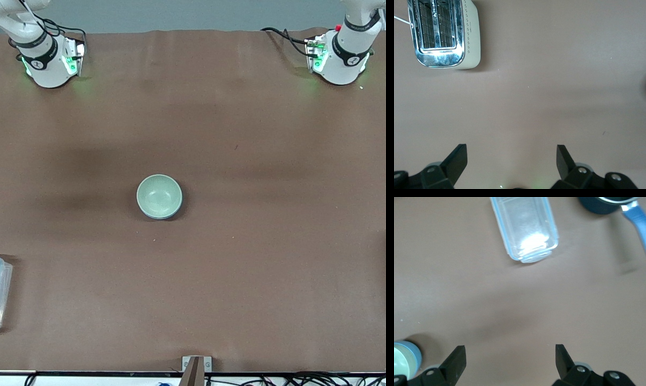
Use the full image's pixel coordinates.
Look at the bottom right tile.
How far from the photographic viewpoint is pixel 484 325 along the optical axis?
501mm

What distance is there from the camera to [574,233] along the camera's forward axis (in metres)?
0.456

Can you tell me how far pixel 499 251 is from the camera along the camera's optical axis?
470mm

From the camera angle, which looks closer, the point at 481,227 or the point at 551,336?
the point at 481,227

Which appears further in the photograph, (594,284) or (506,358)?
(506,358)

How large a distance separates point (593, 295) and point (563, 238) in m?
0.200

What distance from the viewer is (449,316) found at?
50.2 cm

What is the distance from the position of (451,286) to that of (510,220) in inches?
10.77

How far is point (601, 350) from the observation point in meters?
0.498

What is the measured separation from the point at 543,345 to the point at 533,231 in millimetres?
353

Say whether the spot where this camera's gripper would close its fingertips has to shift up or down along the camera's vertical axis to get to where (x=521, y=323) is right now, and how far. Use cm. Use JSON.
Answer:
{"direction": "down", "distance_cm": 4.1}

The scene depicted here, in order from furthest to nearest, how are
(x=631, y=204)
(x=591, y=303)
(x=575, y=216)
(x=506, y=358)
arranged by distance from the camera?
1. (x=506, y=358)
2. (x=591, y=303)
3. (x=575, y=216)
4. (x=631, y=204)

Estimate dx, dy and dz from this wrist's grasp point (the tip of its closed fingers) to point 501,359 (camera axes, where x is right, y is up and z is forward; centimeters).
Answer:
(-5.3, -16.9, 35.0)

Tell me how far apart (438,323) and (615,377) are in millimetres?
534

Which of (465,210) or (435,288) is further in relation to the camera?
(435,288)

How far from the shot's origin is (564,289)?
47.7 centimetres

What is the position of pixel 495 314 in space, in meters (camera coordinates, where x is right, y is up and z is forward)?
(-0.083, -0.071, 0.495)

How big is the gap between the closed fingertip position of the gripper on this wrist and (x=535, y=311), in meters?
0.329

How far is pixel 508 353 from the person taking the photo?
50.9cm

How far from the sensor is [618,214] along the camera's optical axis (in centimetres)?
44.4

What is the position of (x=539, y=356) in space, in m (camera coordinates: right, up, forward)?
(0.062, -0.215, 0.506)

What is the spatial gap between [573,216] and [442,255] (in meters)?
0.419

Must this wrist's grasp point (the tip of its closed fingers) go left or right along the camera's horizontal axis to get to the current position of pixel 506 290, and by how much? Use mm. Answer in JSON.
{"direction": "left", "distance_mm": 37}

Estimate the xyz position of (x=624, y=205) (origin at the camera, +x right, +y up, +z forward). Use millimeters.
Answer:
(260, 218, 380)

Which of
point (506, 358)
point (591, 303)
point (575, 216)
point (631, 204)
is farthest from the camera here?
point (506, 358)

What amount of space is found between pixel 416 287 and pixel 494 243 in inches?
11.58

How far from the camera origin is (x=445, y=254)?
476 mm
